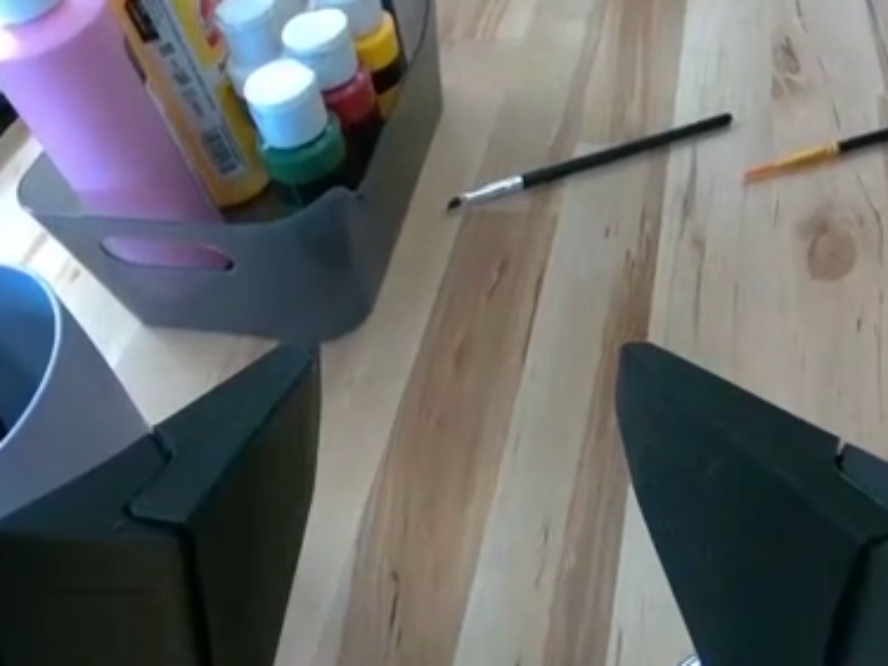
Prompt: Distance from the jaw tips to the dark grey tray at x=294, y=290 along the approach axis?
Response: Something like 17.9 centimetres.

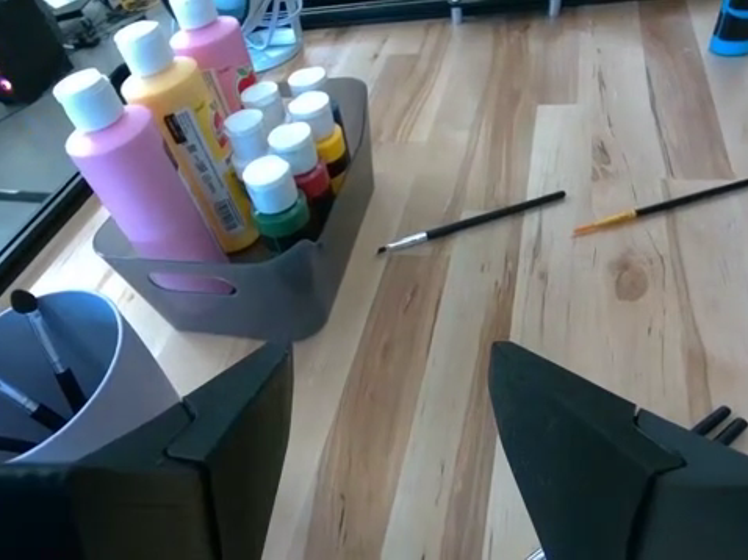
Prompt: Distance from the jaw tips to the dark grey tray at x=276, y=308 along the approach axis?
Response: Something like 18.0 centimetres.

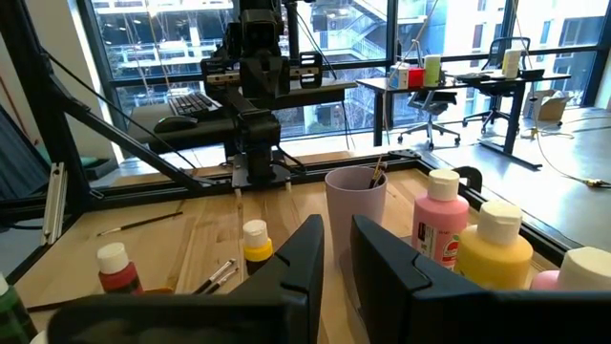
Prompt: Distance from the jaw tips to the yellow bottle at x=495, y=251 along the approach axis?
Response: Something like 8.7 centimetres.

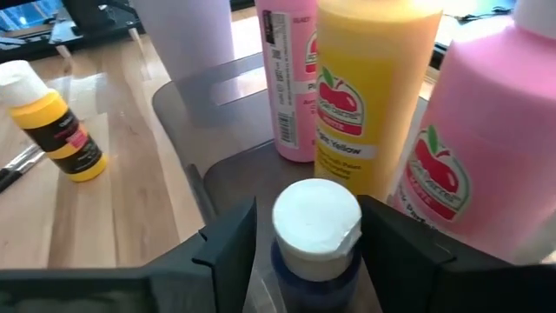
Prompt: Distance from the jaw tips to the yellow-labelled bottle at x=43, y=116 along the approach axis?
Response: Something like 9.9 centimetres.

